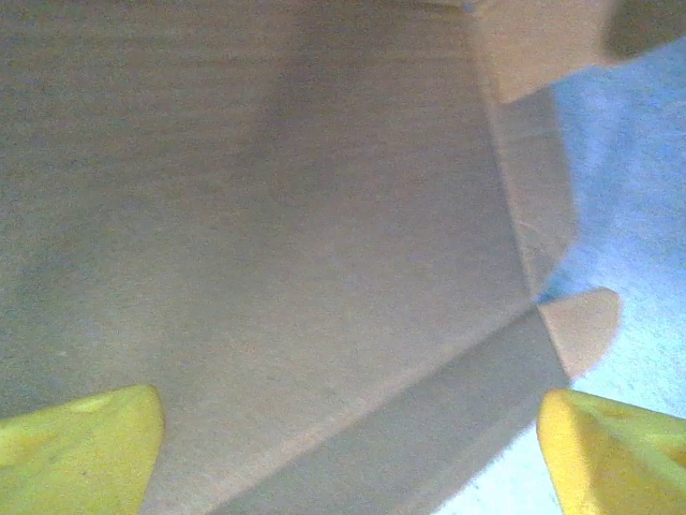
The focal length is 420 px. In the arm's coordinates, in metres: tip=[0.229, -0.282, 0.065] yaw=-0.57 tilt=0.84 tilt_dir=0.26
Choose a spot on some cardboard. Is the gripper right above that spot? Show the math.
Cardboard: pixel (282, 217)
Spot straight below the gripper: (250, 376)
Gap right in the picture ≈ 0.010 m
Gap up in the picture ≈ 0.054 m
Picture right, in the arm's axes = (cos(yaw), sin(yaw)) = (cos(-0.57), sin(-0.57)) = (0.842, -0.540)
Picture up, in the arm's axes = (-sin(yaw), cos(yaw)) = (0.540, 0.842)
Move = gap right * picture right + gap up * picture up = 0.010 * (0.842, -0.540) + 0.054 * (0.540, 0.842) = (0.038, 0.040) m
Target = tip + move = (0.229, -0.282) + (0.038, 0.040) = (0.267, -0.242) m
Distance to move = sqrt(0.038^2 + 0.040^2) = 0.055 m
Lined up (within 0.02 m)? 0.055 >= 0.02, so no
